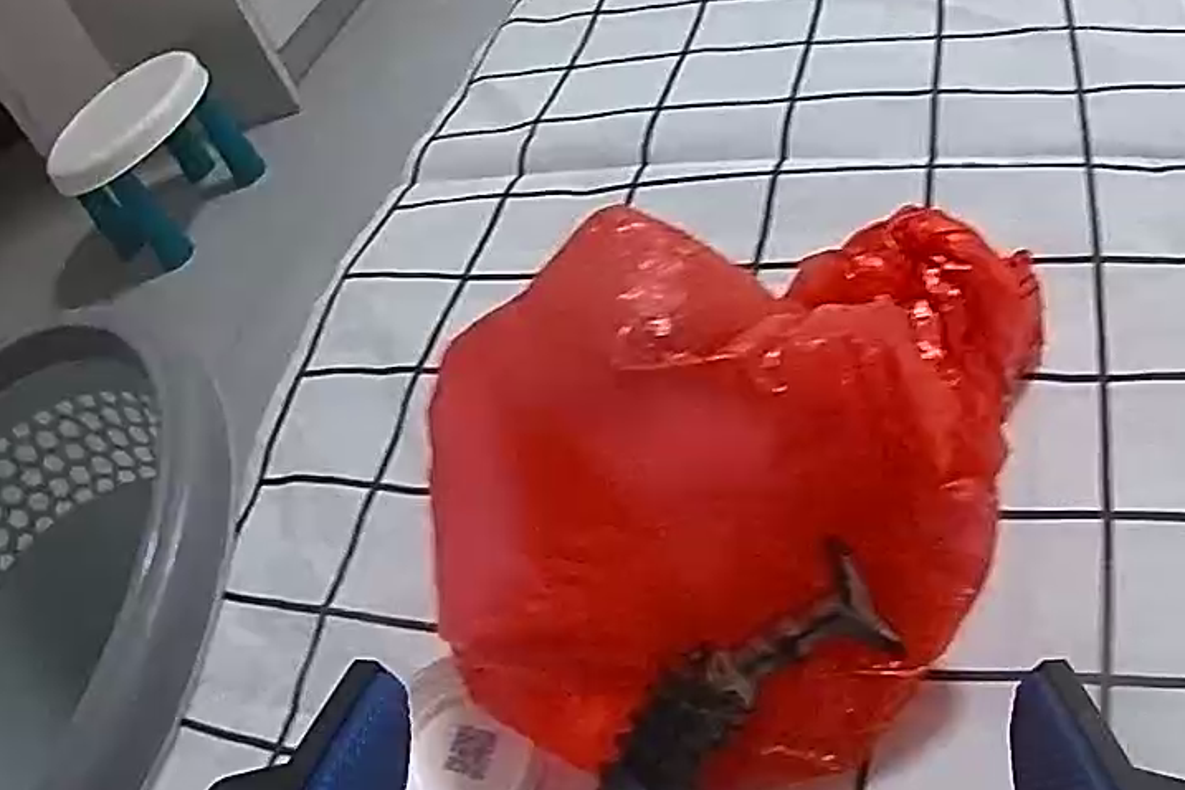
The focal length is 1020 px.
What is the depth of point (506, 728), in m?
0.217
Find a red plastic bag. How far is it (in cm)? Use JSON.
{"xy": [653, 438], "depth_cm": 16.7}
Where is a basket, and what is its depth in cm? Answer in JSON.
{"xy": [28, 551], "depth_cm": 40.2}
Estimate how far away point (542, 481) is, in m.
0.177
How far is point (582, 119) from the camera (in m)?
0.346
